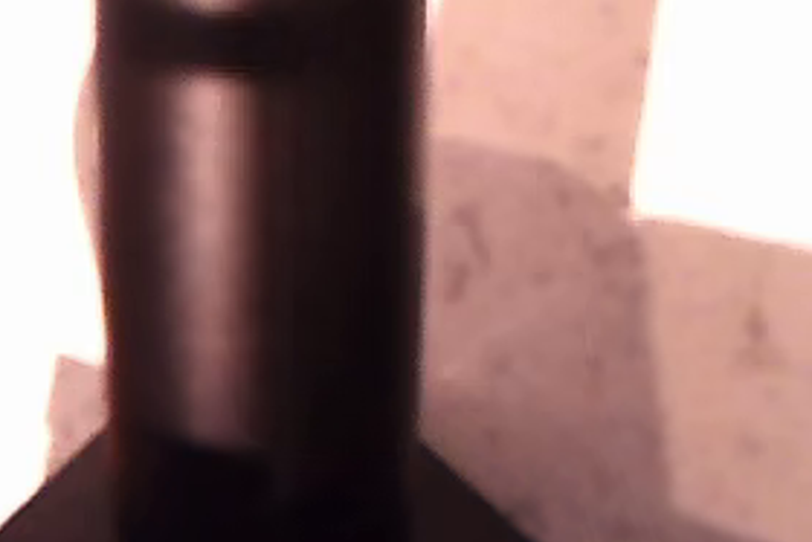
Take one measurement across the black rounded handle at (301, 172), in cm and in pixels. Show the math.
Physical span: about 1.7 cm
Edge pixels: (100, 172), (419, 172)
Span in the image = 419 - 100 = 319 px
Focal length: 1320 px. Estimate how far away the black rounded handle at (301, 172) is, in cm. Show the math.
Depth = focal length * physical span / span in the image = 1320 * 1.7 / 319 = 7.0 cm
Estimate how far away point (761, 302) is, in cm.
11.4
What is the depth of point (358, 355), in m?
0.072
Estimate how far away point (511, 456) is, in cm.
12.5
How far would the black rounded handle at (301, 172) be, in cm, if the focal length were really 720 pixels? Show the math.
Depth = focal length * physical span / span in the image = 720 * 1.7 / 319 = 3.8 cm
